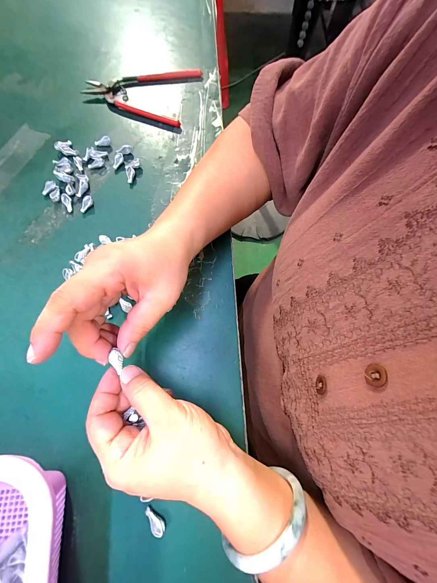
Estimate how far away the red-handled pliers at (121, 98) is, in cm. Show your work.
Edges: (81, 92), (203, 79)
Physical size across the view ≈ 17.9 cm
Size in the image = sqrt((203 - 81)^2 + (92 - 79)^2) = 123 px
Focal length ≈ 250 px
Distance from the camera = focal length * physical size / size in the image = 250 * 17.9 / 123 = 36.4 cm
